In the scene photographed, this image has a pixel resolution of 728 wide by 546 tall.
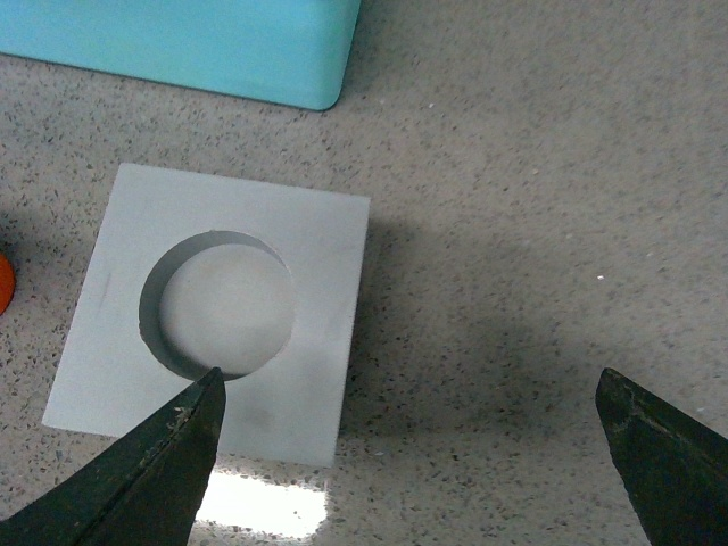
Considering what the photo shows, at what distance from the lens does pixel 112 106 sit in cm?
25.0

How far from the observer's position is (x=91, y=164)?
0.789ft

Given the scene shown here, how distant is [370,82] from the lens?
0.26 metres

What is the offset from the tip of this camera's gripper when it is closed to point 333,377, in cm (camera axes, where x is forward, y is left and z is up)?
(4.1, 1.7, -0.8)

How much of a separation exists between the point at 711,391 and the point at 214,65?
11.68 inches

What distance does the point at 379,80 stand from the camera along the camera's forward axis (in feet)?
0.86

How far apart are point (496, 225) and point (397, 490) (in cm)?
14.2

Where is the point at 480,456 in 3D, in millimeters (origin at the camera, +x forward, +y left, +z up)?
(212, -54, -84)

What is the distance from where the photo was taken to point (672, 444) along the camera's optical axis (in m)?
0.08

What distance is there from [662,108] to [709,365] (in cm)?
15.1

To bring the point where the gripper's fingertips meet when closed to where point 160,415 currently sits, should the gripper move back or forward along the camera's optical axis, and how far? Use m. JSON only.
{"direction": "back", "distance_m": 0.020}

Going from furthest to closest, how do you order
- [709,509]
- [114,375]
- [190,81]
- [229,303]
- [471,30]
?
[471,30]
[190,81]
[229,303]
[114,375]
[709,509]

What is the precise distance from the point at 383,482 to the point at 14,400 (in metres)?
0.18

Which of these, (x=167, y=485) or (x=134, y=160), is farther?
(x=134, y=160)

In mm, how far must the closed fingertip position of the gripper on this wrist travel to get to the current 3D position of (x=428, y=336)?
127

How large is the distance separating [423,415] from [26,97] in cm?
27.3

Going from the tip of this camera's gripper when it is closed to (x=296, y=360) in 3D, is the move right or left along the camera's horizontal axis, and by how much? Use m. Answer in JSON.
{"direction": "left", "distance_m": 0.029}

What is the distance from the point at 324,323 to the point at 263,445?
4.1 cm

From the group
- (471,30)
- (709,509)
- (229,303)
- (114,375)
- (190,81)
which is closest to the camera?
(709,509)

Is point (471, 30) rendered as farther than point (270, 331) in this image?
Yes

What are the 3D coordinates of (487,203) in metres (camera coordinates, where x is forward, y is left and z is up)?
(0.245, -0.066, 0.041)

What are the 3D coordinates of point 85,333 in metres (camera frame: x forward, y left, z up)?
(0.141, 0.087, -0.017)

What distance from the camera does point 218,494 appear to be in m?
0.20

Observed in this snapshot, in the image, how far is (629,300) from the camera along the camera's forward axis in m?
0.23

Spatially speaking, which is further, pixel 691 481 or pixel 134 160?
pixel 134 160

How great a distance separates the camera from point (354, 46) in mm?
267

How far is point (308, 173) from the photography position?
0.24 metres
